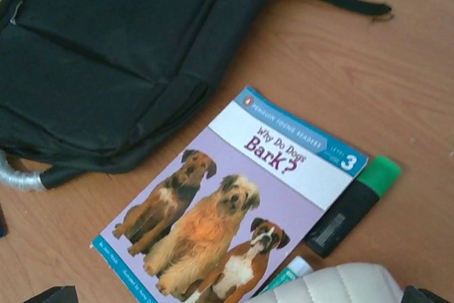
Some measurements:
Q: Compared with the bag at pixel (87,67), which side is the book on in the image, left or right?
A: Right.
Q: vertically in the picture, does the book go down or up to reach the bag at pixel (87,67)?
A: Up.
